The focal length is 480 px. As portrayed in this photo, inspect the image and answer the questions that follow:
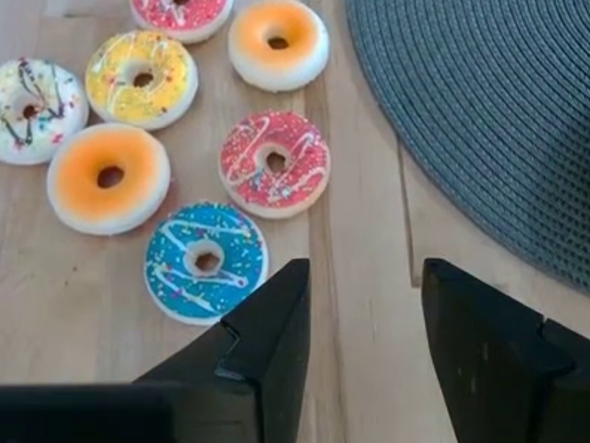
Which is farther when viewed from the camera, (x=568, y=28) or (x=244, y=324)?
(x=568, y=28)

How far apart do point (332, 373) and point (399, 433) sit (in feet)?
0.114

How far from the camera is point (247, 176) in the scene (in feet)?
0.673

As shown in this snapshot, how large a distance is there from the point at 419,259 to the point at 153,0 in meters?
0.174

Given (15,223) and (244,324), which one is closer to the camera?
(244,324)

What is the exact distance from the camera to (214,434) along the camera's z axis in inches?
1.77

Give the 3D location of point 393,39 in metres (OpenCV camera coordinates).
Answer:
(0.051, -0.094, 0.244)

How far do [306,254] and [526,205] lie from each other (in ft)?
0.344

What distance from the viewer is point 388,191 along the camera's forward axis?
22.2 centimetres

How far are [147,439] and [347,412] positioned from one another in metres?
0.172

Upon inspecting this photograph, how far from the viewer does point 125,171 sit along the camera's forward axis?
0.686ft

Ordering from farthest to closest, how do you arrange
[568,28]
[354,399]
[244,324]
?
[568,28], [354,399], [244,324]

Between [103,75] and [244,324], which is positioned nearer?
[244,324]

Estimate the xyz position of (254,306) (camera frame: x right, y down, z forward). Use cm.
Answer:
(-0.7, 1.4, 8.2)

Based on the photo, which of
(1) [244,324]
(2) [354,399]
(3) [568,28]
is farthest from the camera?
(3) [568,28]

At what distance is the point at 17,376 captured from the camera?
0.658 feet

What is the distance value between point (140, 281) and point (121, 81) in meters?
0.090

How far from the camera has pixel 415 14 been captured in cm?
24.8

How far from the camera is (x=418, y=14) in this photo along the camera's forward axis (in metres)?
0.248

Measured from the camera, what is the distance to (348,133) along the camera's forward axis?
0.231m

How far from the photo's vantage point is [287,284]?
3.64 inches

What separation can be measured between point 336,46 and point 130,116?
0.107 m

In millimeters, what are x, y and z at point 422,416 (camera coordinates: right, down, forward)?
(52, 79, 194)
